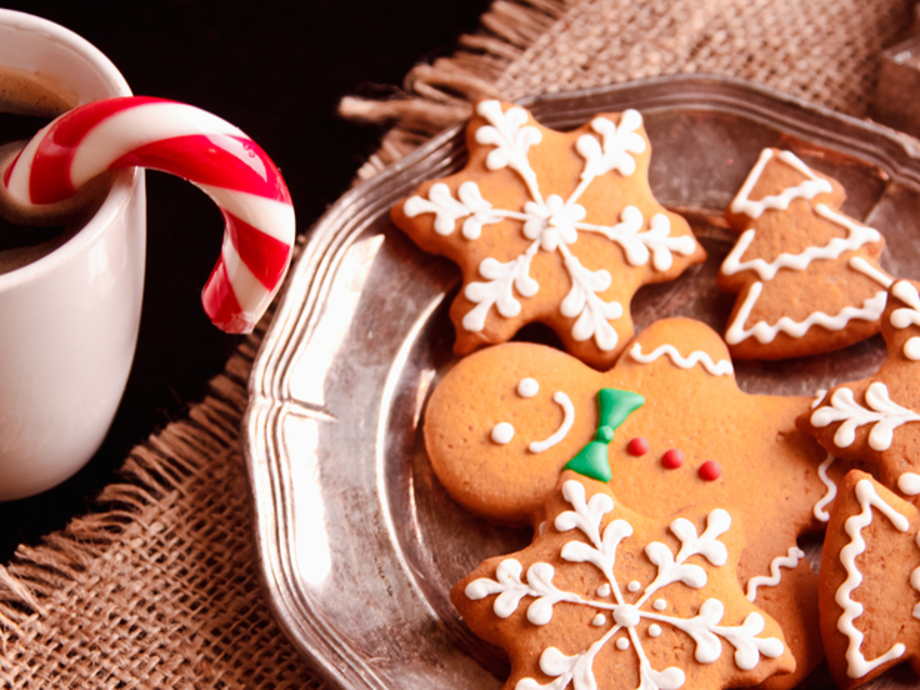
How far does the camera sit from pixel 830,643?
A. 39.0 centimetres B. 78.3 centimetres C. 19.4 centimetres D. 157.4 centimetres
A. 39.0 centimetres
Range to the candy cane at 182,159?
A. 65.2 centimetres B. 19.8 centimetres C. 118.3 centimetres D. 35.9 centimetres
D. 35.9 centimetres
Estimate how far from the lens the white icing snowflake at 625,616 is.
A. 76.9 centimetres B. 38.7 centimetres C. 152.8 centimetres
B. 38.7 centimetres
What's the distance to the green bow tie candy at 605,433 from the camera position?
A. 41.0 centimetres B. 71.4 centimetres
A. 41.0 centimetres
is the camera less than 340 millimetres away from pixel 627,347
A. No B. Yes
A. No
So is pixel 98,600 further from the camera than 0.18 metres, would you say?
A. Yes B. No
A. Yes
